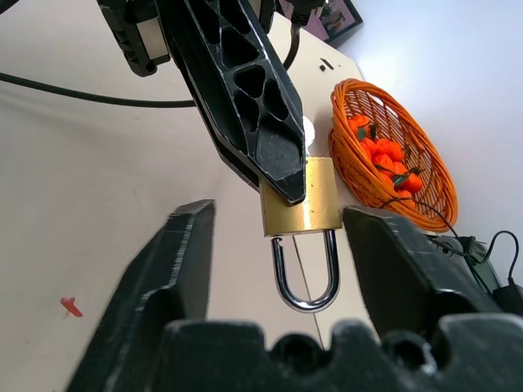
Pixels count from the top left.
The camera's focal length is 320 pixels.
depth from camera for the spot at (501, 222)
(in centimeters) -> Around 53.0 centimeters
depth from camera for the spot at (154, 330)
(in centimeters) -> Around 6.9 centimeters
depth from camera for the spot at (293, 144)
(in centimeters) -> Around 10.0 centimeters
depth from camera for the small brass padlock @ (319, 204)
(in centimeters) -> Around 10.1 centimeters
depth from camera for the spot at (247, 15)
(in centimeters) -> Around 10.2 centimeters
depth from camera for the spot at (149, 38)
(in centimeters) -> Around 12.4 centimeters
